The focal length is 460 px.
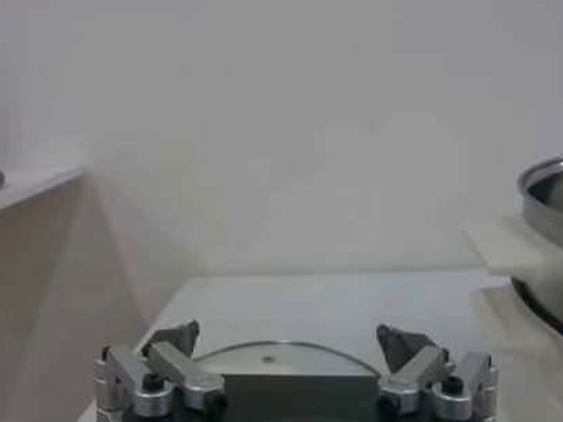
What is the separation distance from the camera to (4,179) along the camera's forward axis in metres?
0.72

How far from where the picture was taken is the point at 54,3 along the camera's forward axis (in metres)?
0.72

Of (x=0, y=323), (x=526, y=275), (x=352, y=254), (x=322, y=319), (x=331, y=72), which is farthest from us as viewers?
(x=0, y=323)

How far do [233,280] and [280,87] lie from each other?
312 mm

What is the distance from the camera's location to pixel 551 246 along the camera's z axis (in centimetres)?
26.9

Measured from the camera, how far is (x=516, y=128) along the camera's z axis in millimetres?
649

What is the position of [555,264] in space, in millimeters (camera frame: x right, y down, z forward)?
(156, 30, 259)

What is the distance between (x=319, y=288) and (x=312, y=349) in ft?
0.51

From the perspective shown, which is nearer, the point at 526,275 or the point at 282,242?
the point at 526,275

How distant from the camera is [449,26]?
24.84 inches

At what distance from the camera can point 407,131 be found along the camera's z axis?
2.211ft

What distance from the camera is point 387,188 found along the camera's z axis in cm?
69.8

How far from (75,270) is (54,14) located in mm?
448

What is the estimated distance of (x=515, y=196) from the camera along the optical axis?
0.67 meters

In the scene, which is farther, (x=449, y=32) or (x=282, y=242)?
(x=282, y=242)

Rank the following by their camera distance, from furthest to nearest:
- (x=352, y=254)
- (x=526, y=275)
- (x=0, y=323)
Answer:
(x=0, y=323) > (x=352, y=254) > (x=526, y=275)

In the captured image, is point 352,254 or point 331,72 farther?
point 352,254

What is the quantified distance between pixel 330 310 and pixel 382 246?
0.16 m

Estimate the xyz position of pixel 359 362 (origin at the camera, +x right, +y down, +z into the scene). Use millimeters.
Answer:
(86, 167, 499)

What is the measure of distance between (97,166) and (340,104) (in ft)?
1.40

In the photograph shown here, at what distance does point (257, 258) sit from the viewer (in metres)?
0.76

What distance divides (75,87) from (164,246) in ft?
1.00

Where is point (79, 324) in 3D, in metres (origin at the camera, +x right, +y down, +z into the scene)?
(-0.400, 0.225, 0.881)
